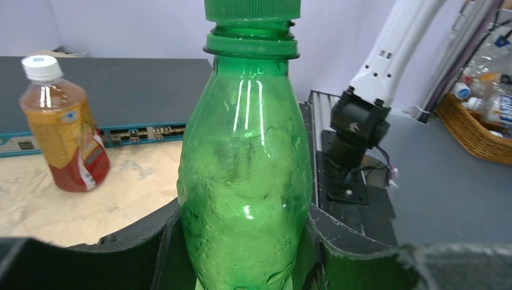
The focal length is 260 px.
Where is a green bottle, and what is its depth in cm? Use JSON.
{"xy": [246, 187], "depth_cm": 8.1}
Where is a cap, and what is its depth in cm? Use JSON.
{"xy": [41, 67], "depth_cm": 27.5}
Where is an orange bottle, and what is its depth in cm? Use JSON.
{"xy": [54, 105], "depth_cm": 28.8}
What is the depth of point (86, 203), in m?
0.36
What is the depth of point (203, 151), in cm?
8.3
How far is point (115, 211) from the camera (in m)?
0.35
